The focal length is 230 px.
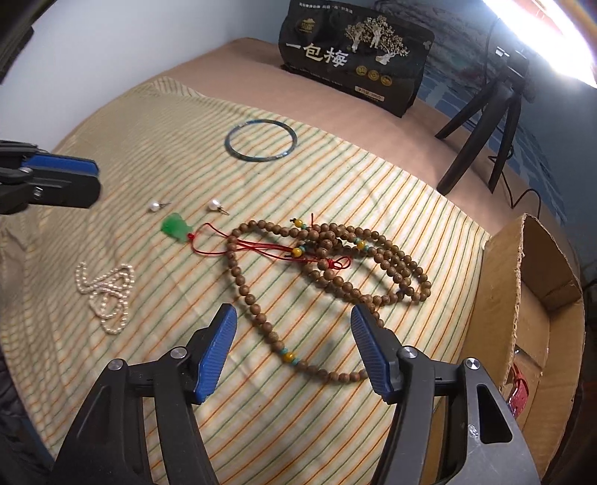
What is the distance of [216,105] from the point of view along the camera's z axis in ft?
0.766

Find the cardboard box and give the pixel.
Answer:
(537, 268)

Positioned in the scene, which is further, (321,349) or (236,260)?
(236,260)

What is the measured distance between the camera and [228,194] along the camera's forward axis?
175 mm

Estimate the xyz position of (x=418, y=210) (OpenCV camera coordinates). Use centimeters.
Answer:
(11.1, -3.4, 18.2)

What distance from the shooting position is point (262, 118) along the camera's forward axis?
0.225 metres

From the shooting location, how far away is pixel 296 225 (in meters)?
0.156

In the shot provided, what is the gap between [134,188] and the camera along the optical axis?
0.568ft

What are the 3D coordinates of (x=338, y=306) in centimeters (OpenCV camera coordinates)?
(2.8, 3.7, 14.0)

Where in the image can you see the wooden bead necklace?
(328, 261)

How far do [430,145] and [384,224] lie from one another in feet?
0.586

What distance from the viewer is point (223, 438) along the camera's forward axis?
0.316ft

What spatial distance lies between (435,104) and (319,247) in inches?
18.53

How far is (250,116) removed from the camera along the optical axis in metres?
0.226

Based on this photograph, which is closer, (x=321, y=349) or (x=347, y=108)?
(x=321, y=349)

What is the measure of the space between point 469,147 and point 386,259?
0.165m

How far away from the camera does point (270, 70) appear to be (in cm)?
30.8

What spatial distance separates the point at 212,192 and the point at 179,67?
15.74 inches

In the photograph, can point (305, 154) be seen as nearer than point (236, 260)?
No
